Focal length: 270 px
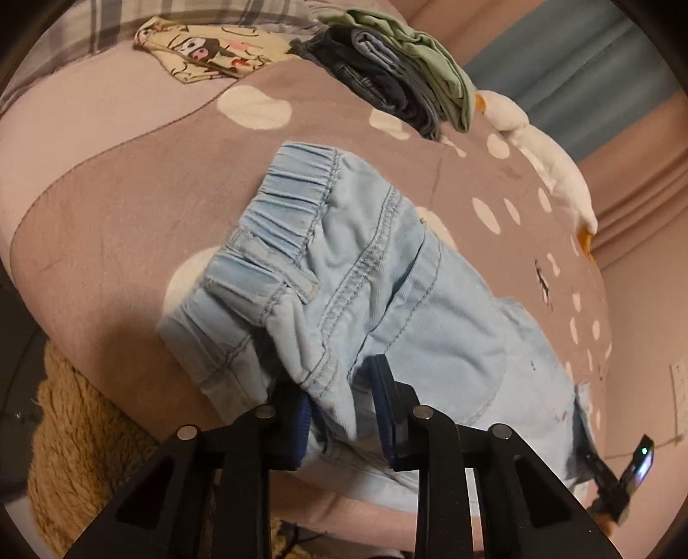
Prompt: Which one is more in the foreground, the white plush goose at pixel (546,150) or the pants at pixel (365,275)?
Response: pants

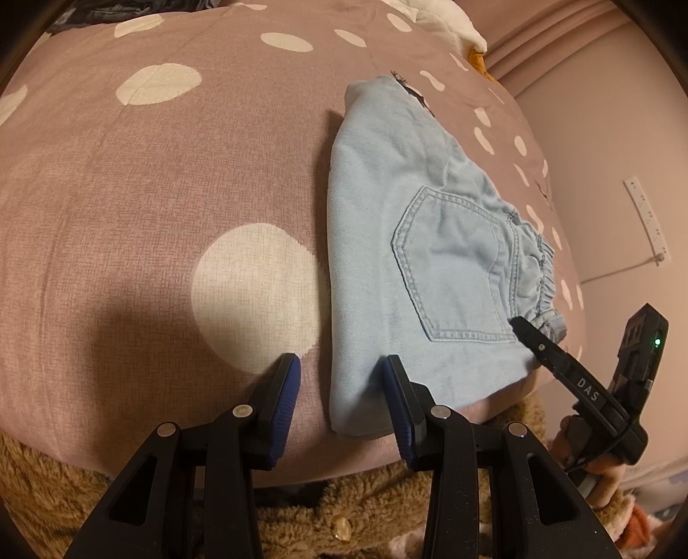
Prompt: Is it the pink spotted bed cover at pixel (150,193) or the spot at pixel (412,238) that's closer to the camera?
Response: pink spotted bed cover at pixel (150,193)

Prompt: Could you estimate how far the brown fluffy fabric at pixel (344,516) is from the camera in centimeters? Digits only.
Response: 14.0

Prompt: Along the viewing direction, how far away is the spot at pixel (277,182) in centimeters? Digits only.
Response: 13.3

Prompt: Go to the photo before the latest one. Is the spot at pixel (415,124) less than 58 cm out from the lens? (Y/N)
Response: Y

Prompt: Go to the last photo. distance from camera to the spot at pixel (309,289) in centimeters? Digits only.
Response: 12.4

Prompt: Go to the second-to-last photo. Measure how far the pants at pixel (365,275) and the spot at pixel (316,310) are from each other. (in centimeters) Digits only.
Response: 3.0

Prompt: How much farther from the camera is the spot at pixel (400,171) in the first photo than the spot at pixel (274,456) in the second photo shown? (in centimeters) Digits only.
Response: 18.7

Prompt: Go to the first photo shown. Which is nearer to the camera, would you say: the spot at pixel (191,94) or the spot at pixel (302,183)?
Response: spot at pixel (302,183)

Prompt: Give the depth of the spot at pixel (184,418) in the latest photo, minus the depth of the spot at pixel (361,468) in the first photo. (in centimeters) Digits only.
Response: -2.9

